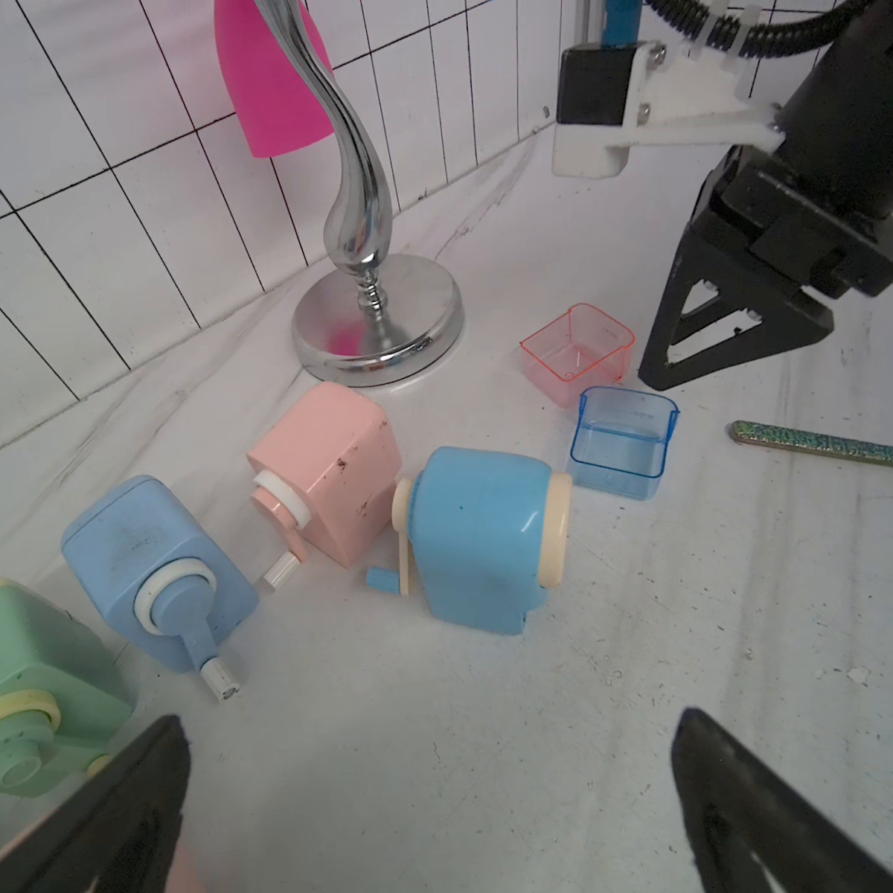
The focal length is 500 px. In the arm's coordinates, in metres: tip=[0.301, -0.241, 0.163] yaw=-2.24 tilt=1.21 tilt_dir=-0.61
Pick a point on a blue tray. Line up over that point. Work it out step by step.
Blue tray: at (625, 445)
Going straight down, the gripper lands at: (467, 839)
Offset right in the image ≈ 0.113 m
Offset up in the image ≈ 0.183 m
Image right, in the arm's axes = (cos(yaw), sin(yaw)) = (cos(-2.24), sin(-2.24)) = (-0.620, -0.784)
Image up, in the arm's axes = (-sin(yaw), cos(yaw)) = (0.784, -0.620)
Move = offset right × image right + offset up × image up = 0.113 × (-0.620, -0.784) + 0.183 × (0.784, -0.620) = (0.073, -0.202) m
Goal = tip + move = (0.301, -0.241) + (0.073, -0.202) = (0.374, -0.443) m
Length of the move = √(0.073² + (-0.202)²) = 0.215 m
Lined up to begin with (within 0.02 m)? 0.215 ≥ 0.02, so no
